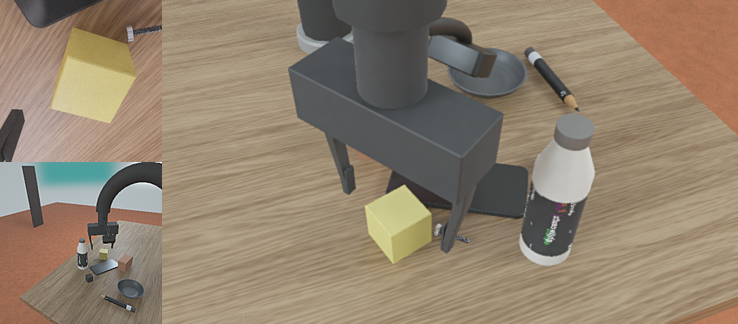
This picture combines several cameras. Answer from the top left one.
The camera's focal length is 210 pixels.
Is point (111, 81) nearer than 7 cm to the camera or not? Answer in JSON.
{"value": false}
is the block at (93, 76) more distant from the lens than point (20, 146)
Answer in JSON.
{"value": false}
How far is point (161, 126) from where the picture was taken? (Unit: cm) Answer in JSON.
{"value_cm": 22.2}
Please report the distance between the lens and the bolt at (148, 30). (Unit: cm) Answer in JSON.
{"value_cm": 15.0}
How far apart are point (161, 126) and the bolt at (148, 30) in real space, point to point? (Unit: cm) Answer in JSON.
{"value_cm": 11.5}
How long would a straight line from the block at (93, 76) to point (30, 126) be? (Unit: cm) Answer in JSON.
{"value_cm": 12.6}
How long would a straight line from point (111, 81) to point (158, 146) be? (Unit: cm) Answer in JSON.
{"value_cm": 14.5}
quick check: point (63, 27) or point (55, 72) closer to cam? Answer in JSON.
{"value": "point (63, 27)"}
